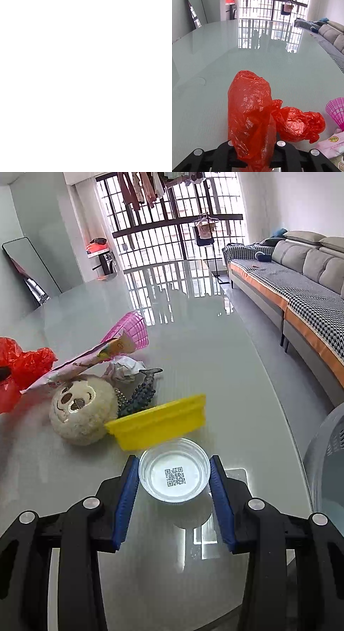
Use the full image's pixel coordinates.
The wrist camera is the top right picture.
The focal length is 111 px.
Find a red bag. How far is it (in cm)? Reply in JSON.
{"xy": [251, 117], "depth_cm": 8.0}
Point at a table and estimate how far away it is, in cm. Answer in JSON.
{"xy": [187, 99], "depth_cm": 20.9}
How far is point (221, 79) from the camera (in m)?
0.26
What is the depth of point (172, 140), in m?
0.14
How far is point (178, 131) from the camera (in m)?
0.16
